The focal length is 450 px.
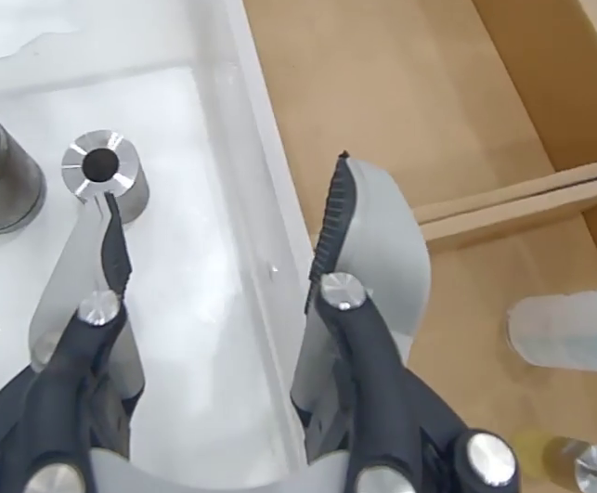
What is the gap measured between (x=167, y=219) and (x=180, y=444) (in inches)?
4.85

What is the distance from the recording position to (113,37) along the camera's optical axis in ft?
0.767

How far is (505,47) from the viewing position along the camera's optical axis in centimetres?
31.7

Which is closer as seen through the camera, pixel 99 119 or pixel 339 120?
pixel 99 119

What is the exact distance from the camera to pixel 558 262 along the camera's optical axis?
0.300 m

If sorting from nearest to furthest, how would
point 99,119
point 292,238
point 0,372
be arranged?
point 292,238, point 0,372, point 99,119

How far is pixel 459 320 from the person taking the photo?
0.921ft

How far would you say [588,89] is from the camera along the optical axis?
0.274m

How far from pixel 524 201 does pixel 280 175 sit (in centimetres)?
12.8

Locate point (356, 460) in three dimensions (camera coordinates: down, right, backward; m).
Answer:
(0.030, 0.008, -0.067)

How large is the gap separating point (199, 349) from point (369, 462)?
0.198 meters

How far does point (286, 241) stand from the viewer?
0.564 ft

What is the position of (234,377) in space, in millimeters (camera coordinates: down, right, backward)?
(72, -38, -252)

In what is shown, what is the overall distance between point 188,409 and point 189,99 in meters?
0.185

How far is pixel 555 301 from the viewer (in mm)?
253

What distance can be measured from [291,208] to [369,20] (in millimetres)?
208

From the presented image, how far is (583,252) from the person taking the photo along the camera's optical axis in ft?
1.000

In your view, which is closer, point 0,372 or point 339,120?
point 0,372

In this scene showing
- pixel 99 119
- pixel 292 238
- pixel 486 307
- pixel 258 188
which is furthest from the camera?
pixel 486 307

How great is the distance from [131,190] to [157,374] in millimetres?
103

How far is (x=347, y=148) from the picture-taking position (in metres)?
0.286

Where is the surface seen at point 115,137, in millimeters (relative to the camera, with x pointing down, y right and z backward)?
(-54, -93, -209)
